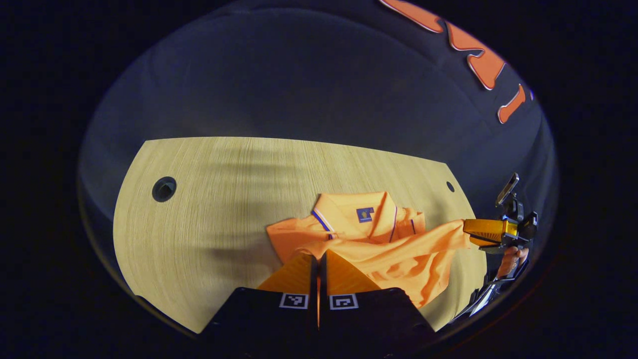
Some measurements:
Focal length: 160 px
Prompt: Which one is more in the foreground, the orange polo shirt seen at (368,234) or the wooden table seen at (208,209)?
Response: the wooden table

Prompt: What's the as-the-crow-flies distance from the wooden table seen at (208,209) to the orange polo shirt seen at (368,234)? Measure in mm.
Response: 268 millimeters

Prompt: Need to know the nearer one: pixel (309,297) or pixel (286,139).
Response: pixel (309,297)

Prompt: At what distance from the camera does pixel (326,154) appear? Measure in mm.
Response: 360 millimeters

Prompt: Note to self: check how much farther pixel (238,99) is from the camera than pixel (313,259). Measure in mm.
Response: 108 millimeters

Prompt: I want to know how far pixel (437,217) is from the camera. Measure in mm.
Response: 336 millimeters

